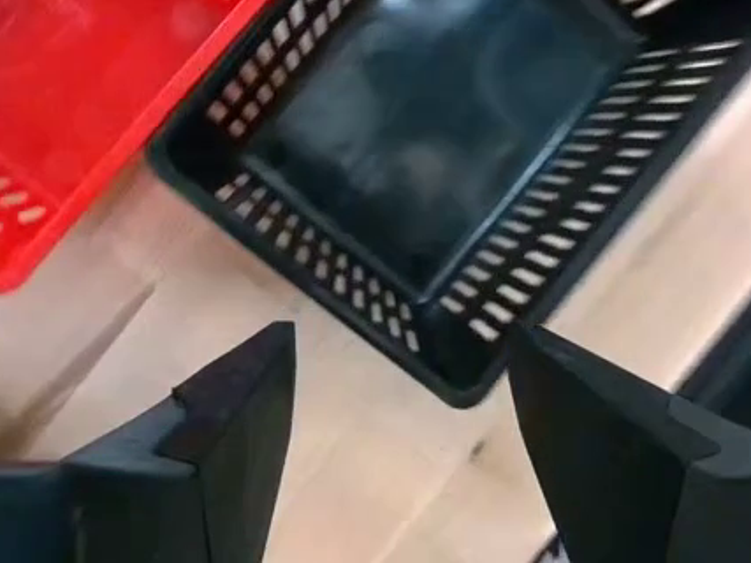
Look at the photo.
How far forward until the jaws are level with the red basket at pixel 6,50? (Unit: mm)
109 mm

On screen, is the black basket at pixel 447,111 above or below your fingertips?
above

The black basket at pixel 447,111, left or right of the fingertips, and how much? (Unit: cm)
right 2.2 cm

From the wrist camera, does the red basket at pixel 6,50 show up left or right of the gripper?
left

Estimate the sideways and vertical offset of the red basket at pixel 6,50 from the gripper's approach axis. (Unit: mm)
left 132 mm and up 54 mm

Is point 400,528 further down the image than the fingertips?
yes

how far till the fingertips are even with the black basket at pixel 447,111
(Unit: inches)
4.8 in

